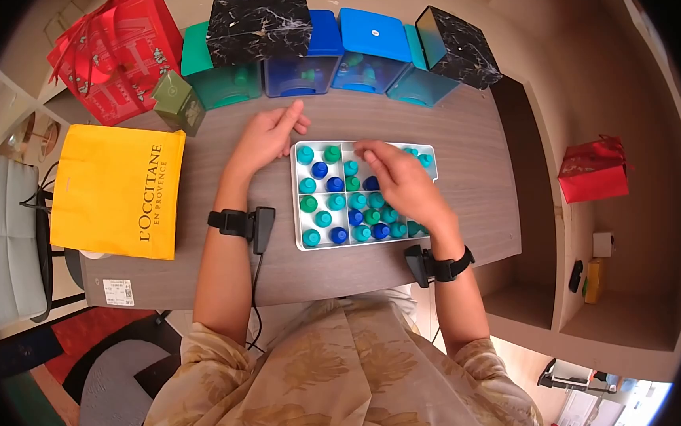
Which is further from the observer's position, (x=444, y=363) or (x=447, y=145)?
(x=447, y=145)

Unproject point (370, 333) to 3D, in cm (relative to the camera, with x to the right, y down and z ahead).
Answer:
(4.5, 18.1, 33.3)

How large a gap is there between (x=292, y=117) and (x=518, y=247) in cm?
62.9

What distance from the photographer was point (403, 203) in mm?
311

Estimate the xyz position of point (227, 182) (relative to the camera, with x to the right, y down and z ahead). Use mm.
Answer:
(-160, -44, 317)

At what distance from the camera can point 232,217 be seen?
1.032ft

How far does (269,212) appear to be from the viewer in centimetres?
34.7

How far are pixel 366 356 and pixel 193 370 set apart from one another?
21.5 cm

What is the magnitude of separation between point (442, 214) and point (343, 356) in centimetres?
22.8

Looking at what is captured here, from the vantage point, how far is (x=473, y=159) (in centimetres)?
49.5

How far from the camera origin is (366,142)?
34.2cm

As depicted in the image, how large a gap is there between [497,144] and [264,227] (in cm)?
58.8

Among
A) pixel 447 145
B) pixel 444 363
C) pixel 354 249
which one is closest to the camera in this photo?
pixel 444 363

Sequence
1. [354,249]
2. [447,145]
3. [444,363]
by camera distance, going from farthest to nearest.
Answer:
[447,145] > [354,249] > [444,363]

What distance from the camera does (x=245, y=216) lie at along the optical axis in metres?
0.335

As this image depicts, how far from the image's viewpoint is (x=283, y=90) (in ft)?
1.272

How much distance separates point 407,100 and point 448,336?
46.3cm

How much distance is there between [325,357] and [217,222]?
23.1 cm

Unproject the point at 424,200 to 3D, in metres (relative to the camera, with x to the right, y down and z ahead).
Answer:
(0.110, -0.016, 0.304)

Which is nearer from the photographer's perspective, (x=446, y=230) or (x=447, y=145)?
(x=446, y=230)

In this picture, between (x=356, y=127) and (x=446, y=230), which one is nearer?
(x=446, y=230)

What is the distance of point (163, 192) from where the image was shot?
0.275 meters

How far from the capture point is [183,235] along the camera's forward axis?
336 millimetres
